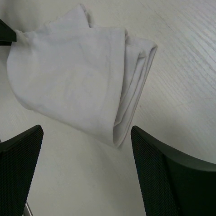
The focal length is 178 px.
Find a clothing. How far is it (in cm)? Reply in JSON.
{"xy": [76, 75], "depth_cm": 26.2}
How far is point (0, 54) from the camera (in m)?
0.391
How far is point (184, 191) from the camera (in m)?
0.063
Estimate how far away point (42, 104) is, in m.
0.293
